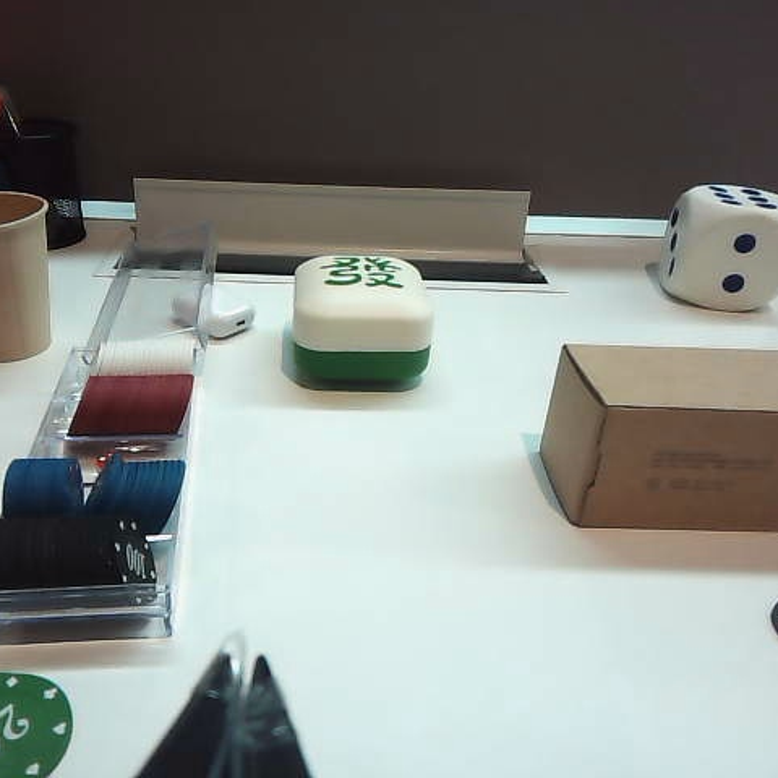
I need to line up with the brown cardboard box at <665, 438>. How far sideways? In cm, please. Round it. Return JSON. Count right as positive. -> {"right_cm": 17}
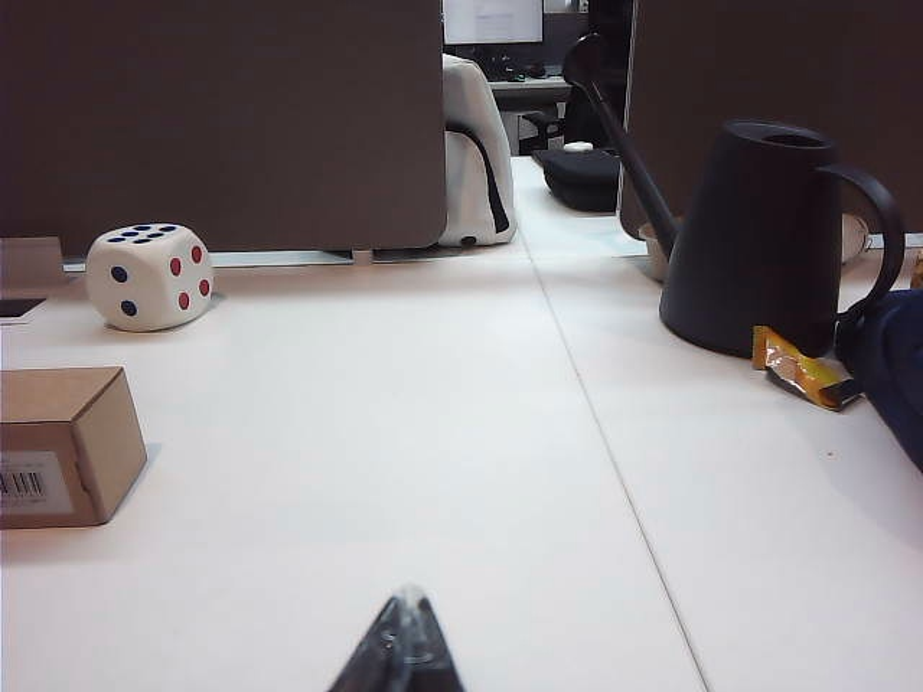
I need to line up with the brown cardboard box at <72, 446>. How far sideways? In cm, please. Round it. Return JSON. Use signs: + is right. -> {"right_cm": -20}
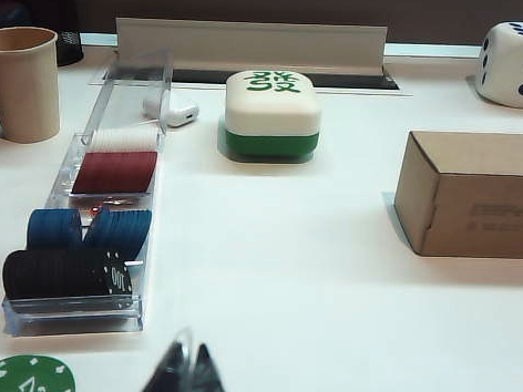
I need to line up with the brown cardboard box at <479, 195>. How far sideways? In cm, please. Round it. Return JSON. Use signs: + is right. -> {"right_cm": 17}
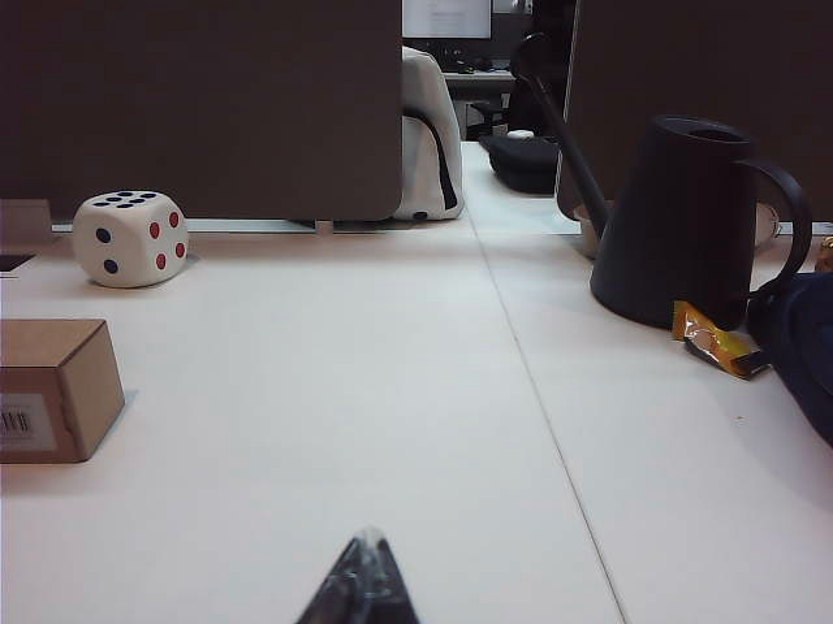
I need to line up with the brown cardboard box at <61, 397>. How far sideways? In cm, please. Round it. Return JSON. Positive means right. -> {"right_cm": -20}
